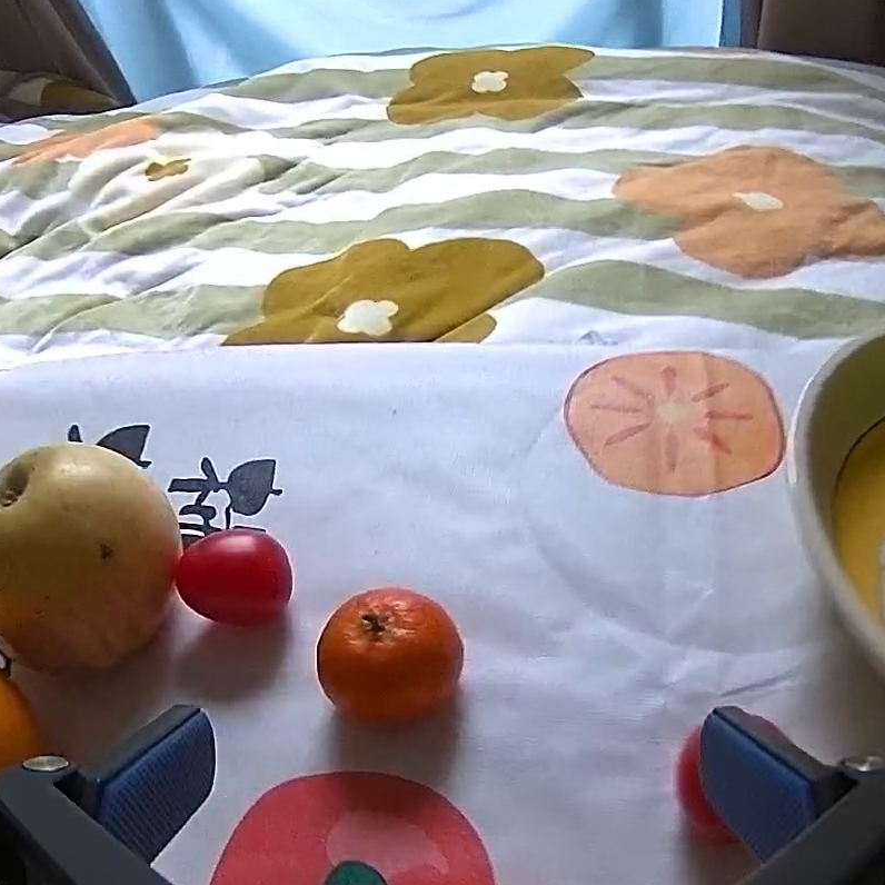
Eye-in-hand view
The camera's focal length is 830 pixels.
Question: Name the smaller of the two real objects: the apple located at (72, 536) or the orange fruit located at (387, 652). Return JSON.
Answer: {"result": "orange fruit"}

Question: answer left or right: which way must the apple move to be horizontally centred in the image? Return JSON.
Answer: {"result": "right"}

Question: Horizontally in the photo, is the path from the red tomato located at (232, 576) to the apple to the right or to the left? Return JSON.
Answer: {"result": "left"}

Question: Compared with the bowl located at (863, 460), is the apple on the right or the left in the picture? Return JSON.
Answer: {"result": "left"}

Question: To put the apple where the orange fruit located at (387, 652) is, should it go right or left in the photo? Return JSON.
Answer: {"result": "right"}

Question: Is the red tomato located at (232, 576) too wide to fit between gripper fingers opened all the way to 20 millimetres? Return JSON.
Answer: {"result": true}

